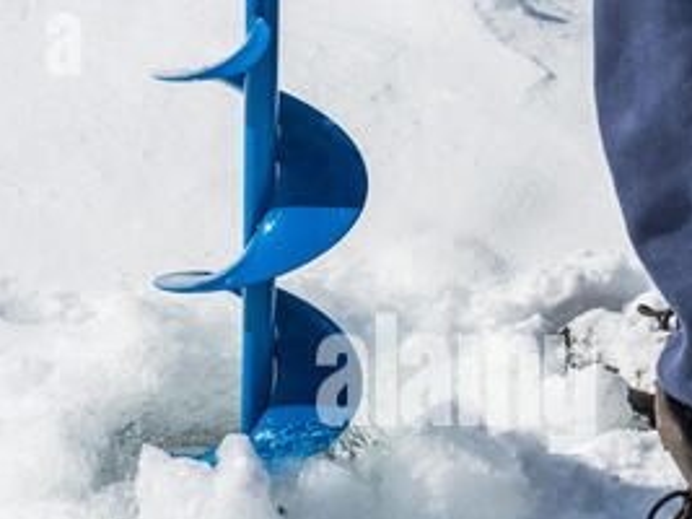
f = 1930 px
Q1. what is distance of the blue auger blade at pixel (296,203) to the camera
Answer in meters. Leave out the unit.
A1. 1.56

Q2. Please tell me the depth of the spot at (374,260) as seen from the camera. Answer in meters. Leave out the unit.
A2. 1.87

Q3. How far back from the lens is the spot at (690,94)? Answer in meters. Leave out the unit.
A3. 1.25

Q4. Estimate the distance between the camera and the spot at (296,162). Answer in meters. Leave out the unit.
A4. 1.58

Q5. I want to know how far the spot at (187,172) is from the camera. Answer in meters. Leave out the unit.
A5. 1.94

Q6. I need the actual distance from the spot at (187,172) to the blue auger blade at pixel (296,203), not the on-screen one. Answer in meters. Leave out the unit.
A6. 0.41

Q7. Distance from the spot at (690,94) to the spot at (296,162)? Answer in meters. Leave out the unit.
A7. 0.43

